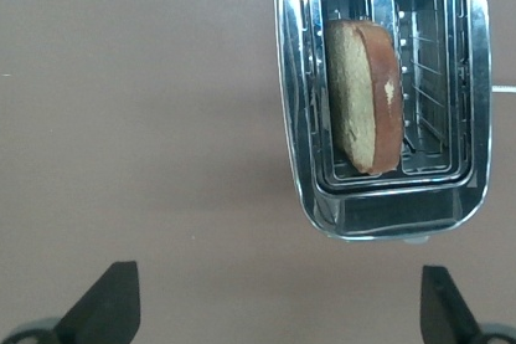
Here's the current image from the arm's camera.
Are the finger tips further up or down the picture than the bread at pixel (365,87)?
down
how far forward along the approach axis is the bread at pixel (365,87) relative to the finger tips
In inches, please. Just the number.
6.1
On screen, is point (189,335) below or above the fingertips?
below
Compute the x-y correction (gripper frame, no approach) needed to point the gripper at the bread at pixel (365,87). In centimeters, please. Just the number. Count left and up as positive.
[-4.4, 5.1]
